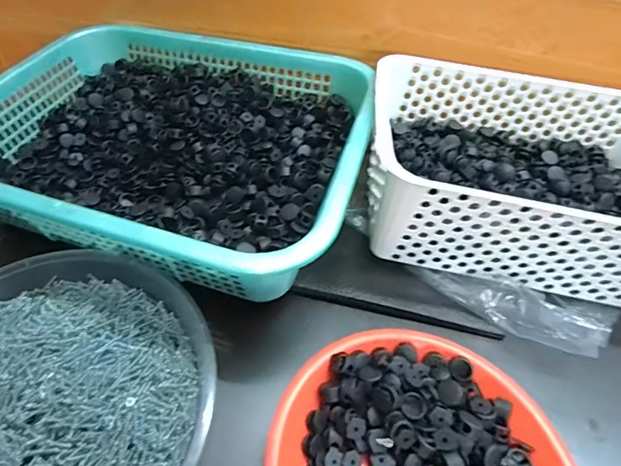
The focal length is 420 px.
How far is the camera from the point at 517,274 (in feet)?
1.285

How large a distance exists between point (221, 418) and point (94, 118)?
0.354m

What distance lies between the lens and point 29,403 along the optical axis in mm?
284

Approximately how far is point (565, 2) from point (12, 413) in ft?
1.913

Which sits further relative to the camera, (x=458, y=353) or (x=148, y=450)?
(x=458, y=353)

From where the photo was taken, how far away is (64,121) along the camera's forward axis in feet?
1.488

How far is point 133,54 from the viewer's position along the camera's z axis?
1.653 feet

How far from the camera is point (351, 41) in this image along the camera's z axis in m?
0.481

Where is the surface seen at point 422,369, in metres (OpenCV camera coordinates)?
(0.082, 0.100, 0.334)

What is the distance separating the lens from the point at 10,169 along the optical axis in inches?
16.51

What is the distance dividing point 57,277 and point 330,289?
0.241 metres

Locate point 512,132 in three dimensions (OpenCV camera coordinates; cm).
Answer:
(22.3, -11.3, 48.6)

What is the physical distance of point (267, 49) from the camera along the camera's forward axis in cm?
46.9

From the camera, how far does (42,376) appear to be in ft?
0.956

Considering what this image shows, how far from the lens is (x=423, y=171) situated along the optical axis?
1.373ft

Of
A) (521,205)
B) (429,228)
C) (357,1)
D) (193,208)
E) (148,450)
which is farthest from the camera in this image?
(357,1)

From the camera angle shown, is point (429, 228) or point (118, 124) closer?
point (429, 228)

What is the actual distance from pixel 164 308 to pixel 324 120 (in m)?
0.250

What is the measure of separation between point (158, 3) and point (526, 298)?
0.581m

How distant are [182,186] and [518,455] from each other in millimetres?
347

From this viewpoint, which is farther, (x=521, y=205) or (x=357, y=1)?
(x=357, y=1)

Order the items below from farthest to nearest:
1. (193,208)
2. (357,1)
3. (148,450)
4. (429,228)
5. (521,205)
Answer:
(357,1)
(193,208)
(429,228)
(521,205)
(148,450)

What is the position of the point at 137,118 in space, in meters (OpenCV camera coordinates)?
(-0.196, -0.130, 0.454)
